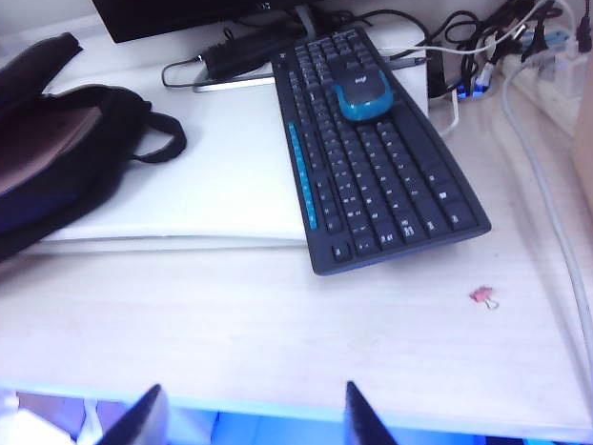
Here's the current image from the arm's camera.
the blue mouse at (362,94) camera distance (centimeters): 45
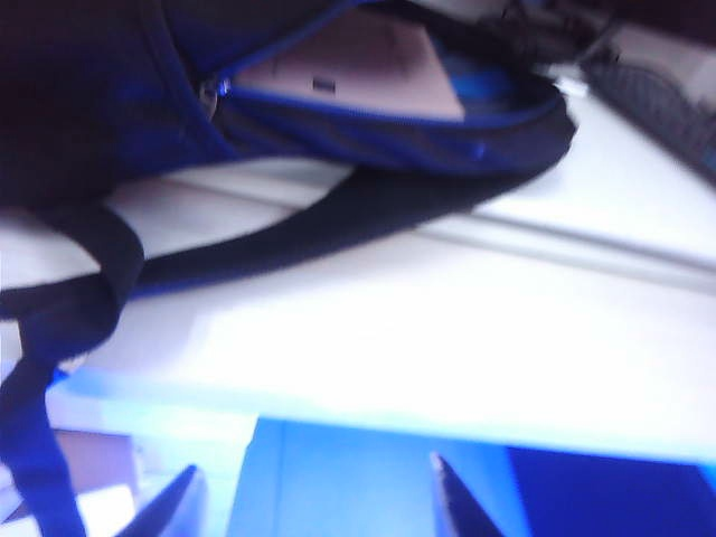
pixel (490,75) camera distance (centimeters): 47
